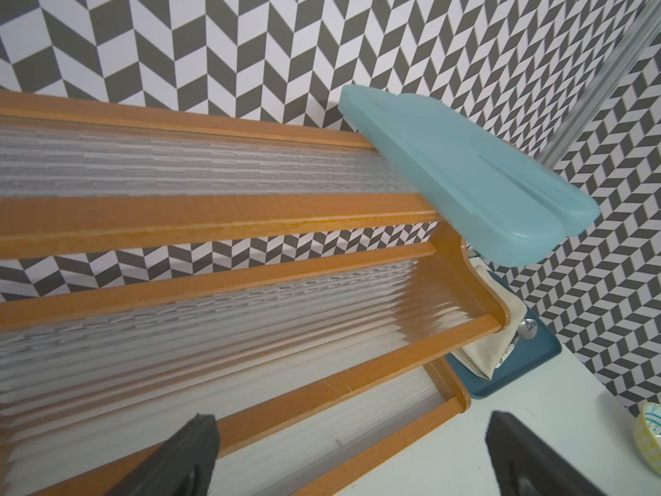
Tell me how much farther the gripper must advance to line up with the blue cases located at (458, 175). 128 millimetres.
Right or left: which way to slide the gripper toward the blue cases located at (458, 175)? Right.
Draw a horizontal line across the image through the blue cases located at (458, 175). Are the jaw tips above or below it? Below.
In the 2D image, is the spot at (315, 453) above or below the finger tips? Below.
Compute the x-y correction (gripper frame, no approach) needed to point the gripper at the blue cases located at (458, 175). 81 millimetres to the right, 47 millimetres up.
